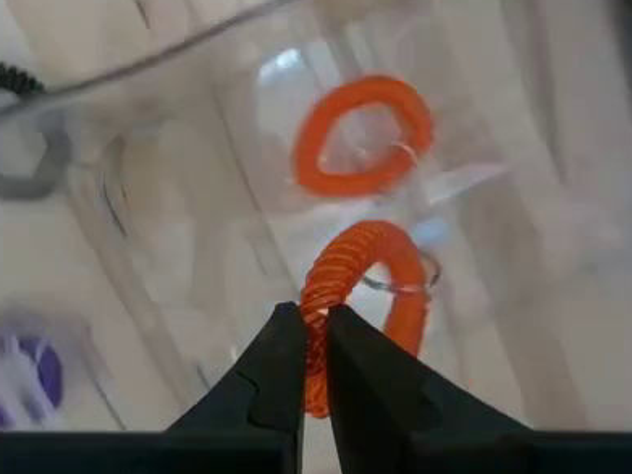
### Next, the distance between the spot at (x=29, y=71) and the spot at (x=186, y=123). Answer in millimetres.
62 millimetres

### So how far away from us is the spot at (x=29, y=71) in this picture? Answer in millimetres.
189 millimetres

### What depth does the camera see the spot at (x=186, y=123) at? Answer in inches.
8.1 inches

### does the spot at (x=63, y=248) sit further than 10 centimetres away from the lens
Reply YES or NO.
YES

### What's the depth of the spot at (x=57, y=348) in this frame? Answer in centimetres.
21.7 centimetres

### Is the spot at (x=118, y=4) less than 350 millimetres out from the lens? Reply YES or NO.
YES

